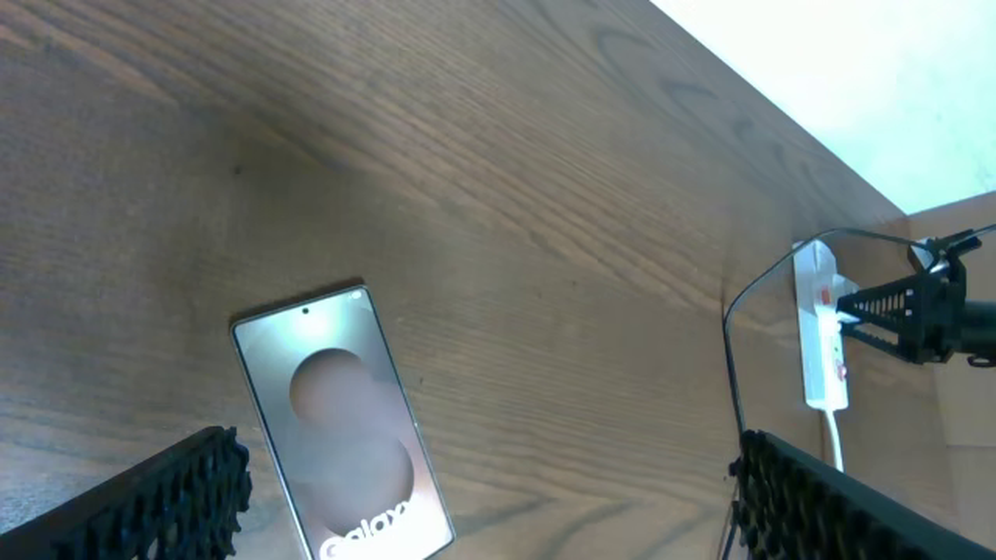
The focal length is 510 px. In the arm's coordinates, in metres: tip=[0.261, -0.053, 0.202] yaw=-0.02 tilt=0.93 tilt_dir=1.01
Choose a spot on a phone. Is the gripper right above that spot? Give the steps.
Phone: at (336, 419)
Going straight down, the gripper lands at: (265, 440)
Offset right in the picture ≈ 0.034 m
Offset up in the picture ≈ 0.012 m
Picture right, in the arm's axes = (cos(yaw), sin(yaw)) = (cos(-0.02), sin(-0.02)) = (1.000, -0.020)
Picture up, in the arm's axes = (-sin(yaw), cos(yaw)) = (0.020, 1.000)
Move = offset right · picture right + offset up · picture up = 0.034 · (1.000, -0.020) + 0.012 · (0.020, 1.000) = (0.034, 0.011) m
New position = tip + move = (0.261, -0.053) + (0.034, 0.011) = (0.295, -0.042) m
Length of the move = √(0.034² + 0.011²) = 0.036 m
Lined up (within 0.02 m)? 0.036 ≥ 0.02, so no
